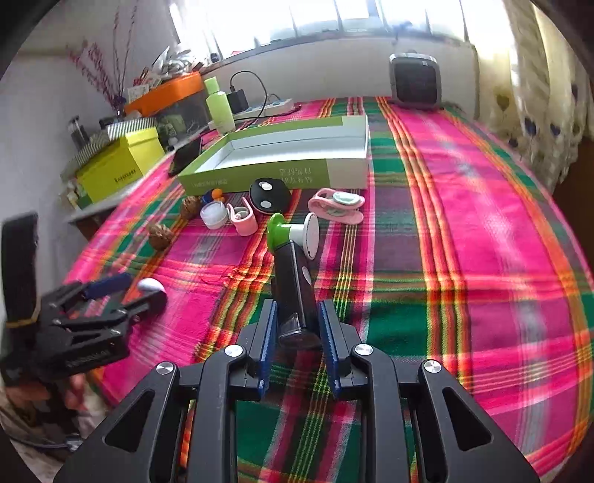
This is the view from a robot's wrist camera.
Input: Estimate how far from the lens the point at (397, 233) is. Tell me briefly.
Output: Along the camera's viewing axis, the point at (397, 233) is 17.0 centimetres out.
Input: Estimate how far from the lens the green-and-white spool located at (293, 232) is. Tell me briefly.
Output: Along the camera's viewing axis, the green-and-white spool located at (293, 232) is 16.0 centimetres out.
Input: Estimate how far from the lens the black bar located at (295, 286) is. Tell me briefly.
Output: Along the camera's viewing axis, the black bar located at (295, 286) is 12.6 centimetres out.
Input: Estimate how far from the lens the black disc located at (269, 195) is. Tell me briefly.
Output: Along the camera's viewing axis, the black disc located at (269, 195) is 21.9 centimetres out.
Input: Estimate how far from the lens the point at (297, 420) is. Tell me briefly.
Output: Along the camera's viewing axis, the point at (297, 420) is 9.8 centimetres out.
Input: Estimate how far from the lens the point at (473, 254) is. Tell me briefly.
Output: Along the camera's viewing axis, the point at (473, 254) is 13.7 centimetres out.
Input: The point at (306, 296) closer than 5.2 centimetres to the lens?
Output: no
